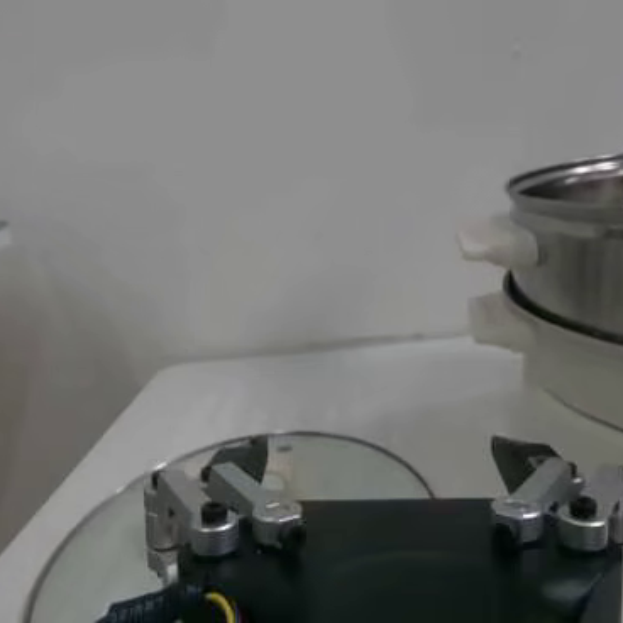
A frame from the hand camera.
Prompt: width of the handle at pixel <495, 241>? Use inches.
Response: 1.8 inches

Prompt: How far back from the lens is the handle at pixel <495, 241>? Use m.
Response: 0.340 metres

